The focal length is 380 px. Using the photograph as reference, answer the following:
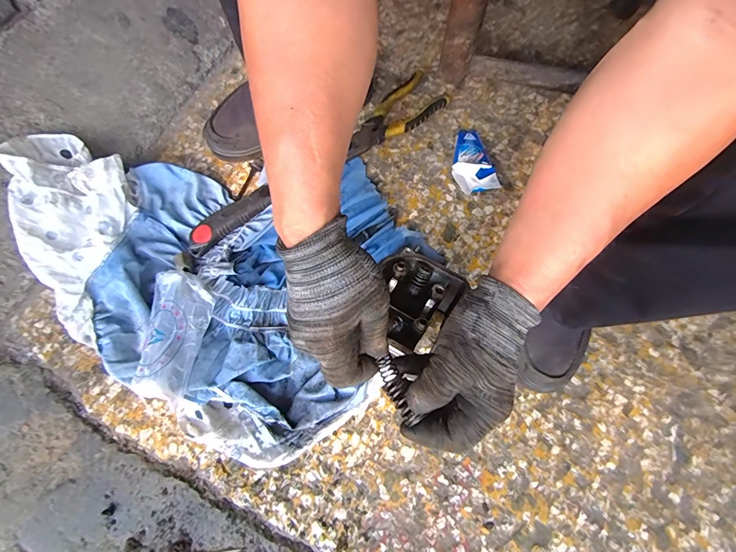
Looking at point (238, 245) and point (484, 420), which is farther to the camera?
point (238, 245)

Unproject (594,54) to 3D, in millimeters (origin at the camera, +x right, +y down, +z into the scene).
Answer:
(377, -370, 631)

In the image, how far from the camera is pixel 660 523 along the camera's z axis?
0.44 m

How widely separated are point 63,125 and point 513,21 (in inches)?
27.68

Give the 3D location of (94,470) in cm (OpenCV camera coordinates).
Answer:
(-31.4, 22.4, 43.5)

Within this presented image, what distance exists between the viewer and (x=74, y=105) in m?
0.50

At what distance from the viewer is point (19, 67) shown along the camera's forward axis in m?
0.48

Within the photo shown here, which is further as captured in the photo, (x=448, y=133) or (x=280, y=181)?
(x=448, y=133)

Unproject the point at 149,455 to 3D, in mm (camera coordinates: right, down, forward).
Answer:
(-255, 209, 440)

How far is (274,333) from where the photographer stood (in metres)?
0.46

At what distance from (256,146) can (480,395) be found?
0.44 meters

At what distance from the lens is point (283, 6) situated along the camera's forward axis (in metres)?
0.23

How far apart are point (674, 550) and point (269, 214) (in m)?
0.63

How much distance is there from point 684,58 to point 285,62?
0.24 m

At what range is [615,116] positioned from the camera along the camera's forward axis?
0.24 meters

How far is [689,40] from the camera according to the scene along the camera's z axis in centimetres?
21.6

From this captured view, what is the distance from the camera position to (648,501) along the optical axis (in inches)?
17.54

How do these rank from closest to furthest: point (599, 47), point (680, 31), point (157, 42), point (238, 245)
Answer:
point (680, 31) < point (238, 245) < point (157, 42) < point (599, 47)

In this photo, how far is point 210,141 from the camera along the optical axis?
51.2cm

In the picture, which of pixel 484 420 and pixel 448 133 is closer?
pixel 484 420

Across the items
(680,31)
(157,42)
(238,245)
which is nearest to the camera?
(680,31)

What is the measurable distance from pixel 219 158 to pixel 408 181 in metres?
0.28

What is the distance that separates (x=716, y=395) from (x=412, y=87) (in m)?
0.59
